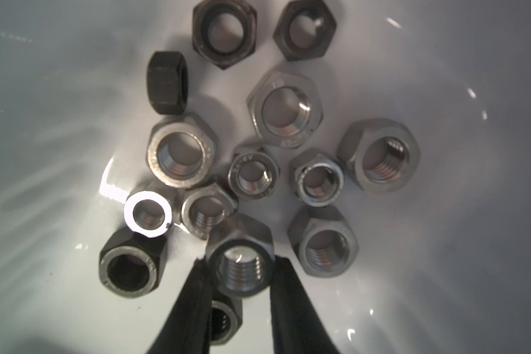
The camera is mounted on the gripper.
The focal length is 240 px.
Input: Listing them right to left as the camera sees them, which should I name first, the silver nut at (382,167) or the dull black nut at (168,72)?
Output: the silver nut
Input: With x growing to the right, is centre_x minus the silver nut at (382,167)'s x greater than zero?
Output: no
